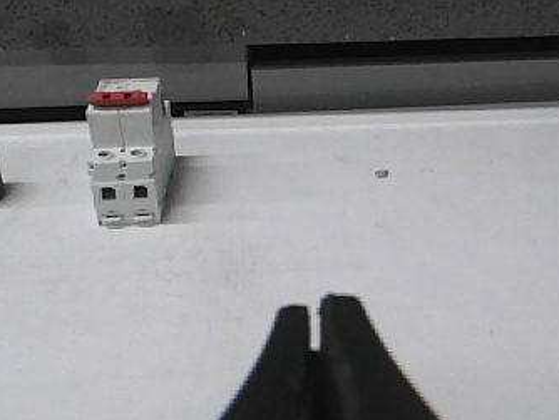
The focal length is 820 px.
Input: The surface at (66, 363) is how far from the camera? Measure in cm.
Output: ~38.1 centimeters.
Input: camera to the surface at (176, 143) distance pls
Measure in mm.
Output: ~553 millimeters.
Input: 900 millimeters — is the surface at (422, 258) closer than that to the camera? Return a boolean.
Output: True
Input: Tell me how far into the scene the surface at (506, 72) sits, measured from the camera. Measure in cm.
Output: ~56.6 centimeters.
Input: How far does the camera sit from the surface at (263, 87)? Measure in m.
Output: ~0.573 meters.
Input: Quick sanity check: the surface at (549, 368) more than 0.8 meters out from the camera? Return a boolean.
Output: False
